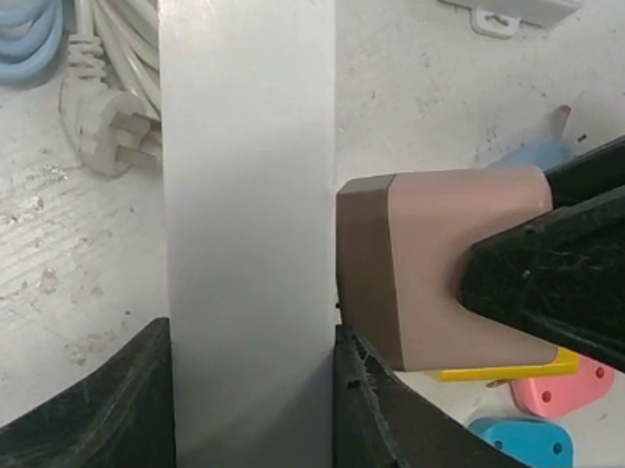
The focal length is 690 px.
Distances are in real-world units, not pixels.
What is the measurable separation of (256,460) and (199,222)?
4.6cm

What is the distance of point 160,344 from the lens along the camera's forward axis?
12.5 cm

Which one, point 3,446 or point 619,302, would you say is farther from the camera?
point 619,302

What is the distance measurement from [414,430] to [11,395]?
23.6 centimetres

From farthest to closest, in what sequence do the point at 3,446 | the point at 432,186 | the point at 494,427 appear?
the point at 494,427
the point at 432,186
the point at 3,446

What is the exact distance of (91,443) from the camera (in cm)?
8.1

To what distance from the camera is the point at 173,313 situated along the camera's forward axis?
0.123 meters

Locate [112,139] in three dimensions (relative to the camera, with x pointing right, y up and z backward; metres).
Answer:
(-0.082, 0.038, -0.281)

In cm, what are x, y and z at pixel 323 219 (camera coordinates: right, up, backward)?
(0.2, 0.2, -12.3)

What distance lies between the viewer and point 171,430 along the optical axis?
0.417 feet

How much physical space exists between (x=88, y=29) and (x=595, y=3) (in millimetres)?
288

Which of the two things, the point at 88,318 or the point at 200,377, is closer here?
the point at 200,377

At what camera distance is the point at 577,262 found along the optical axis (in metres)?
0.126

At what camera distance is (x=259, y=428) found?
0.419 feet

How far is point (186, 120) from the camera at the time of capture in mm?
118

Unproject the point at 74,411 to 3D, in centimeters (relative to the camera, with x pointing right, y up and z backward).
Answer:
(-3.3, -2.4, -9.2)

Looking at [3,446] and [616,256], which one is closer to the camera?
[3,446]

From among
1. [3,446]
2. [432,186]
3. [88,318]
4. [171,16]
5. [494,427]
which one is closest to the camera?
[3,446]

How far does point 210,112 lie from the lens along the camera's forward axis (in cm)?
11.8

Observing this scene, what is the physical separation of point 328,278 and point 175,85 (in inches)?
1.69

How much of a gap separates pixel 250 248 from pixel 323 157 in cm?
2.0

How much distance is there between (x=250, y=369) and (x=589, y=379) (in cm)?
28.5

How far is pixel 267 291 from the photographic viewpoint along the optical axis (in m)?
0.124
